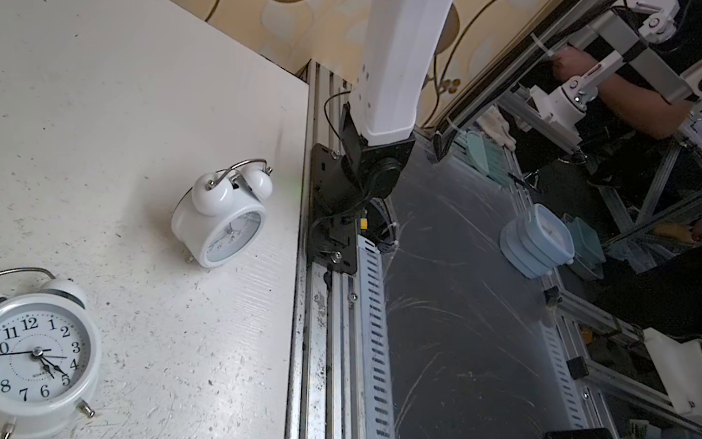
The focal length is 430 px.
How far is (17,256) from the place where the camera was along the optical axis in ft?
0.991

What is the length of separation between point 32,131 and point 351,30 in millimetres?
533

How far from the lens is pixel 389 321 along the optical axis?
0.533 meters

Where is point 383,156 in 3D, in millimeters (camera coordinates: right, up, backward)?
(29, 60, -463)

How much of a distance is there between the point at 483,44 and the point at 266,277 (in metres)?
0.560

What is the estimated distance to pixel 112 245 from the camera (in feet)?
1.176

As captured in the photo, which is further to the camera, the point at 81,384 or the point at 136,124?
the point at 136,124

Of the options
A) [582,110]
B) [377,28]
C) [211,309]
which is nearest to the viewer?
[377,28]

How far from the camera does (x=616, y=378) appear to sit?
75.8cm

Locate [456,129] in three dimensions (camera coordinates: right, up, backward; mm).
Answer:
(190, 158, -877)

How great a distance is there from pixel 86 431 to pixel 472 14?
755mm

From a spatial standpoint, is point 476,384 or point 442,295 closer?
point 476,384

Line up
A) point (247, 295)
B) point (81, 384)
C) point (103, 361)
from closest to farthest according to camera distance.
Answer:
point (81, 384), point (103, 361), point (247, 295)

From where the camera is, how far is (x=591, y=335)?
2.798 feet

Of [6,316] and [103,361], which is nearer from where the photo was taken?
[6,316]

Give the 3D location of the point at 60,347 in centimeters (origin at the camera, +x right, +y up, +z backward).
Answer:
(-20.2, -8.3, -25.9)

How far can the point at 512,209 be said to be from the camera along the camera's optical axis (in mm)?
936

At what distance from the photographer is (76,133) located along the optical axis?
0.395 m

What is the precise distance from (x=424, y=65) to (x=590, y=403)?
591 millimetres

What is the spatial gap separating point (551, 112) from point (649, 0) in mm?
629

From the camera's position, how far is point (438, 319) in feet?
1.953

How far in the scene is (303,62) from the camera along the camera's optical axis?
785 mm

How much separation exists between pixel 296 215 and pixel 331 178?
0.207ft
